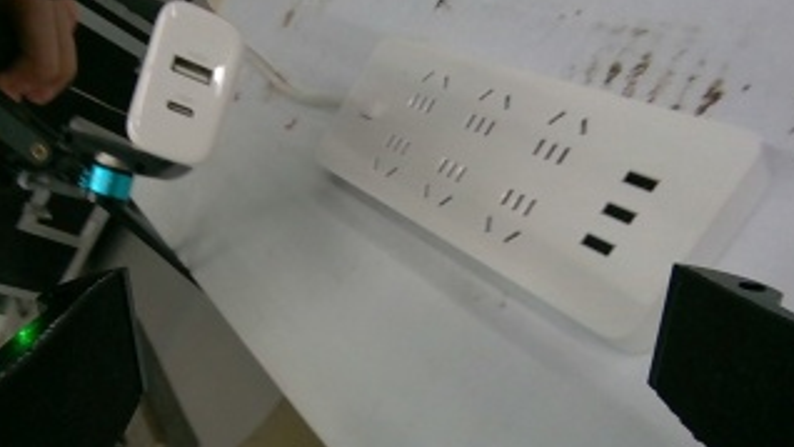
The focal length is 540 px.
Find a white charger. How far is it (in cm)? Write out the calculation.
Pixel: (186, 83)
Edge pixels: (143, 70), (231, 98)
Apparent size = √((231 − 143)² + (98 − 70)²) = 92 px
Physical size ≈ 2.7 cm
Depth = focal length × physical size / apparent size = 540 × 2.7 / 92 = 15.8 cm
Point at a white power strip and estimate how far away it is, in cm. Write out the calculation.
Pixel: (585, 188)
Edge pixels: (485, 262), (588, 88)
Apparent size = √((588 − 485)² + (262 − 88)²) = 202 px
Physical size ≈ 8.4 cm
Depth = focal length × physical size / apparent size = 540 × 8.4 / 202 = 22.5 cm
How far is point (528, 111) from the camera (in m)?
0.24
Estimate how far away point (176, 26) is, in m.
0.16
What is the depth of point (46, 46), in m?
0.23
